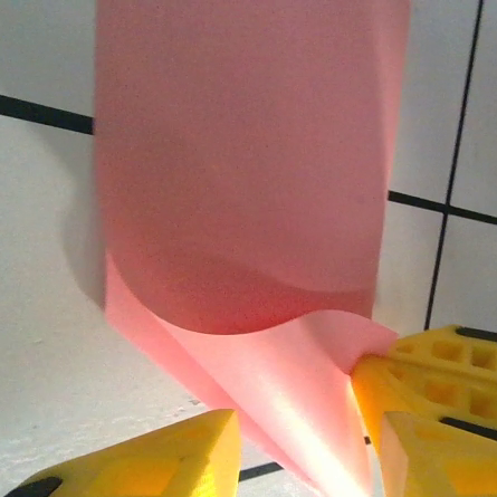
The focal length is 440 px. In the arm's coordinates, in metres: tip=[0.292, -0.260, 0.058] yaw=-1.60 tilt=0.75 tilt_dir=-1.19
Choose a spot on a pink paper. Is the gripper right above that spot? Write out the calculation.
Pink paper: pixel (248, 114)
Going straight down, the gripper lands at: (204, 365)
Gap right in the picture ≈ 0.017 m
Gap up in the picture ≈ 0.072 m
Picture right, in the arm's axes = (cos(yaw), sin(yaw)) = (cos(-1.60), sin(-1.60)) = (-0.029, -1.000)
Picture up, in the arm's axes = (-sin(yaw), cos(yaw)) = (1.000, -0.029)
Move = gap right * picture right + gap up * picture up = 0.017 * (-0.029, -1.000) + 0.072 * (1.000, -0.029) = (0.072, -0.019) m
Goal = tip + move = (0.292, -0.260) + (0.072, -0.019) = (0.364, -0.279) m
Length of the move = sqrt(0.072^2 + (-0.019)^2) = 0.074 m
Lined up (within 0.02 m)? 0.074 >= 0.02, so no
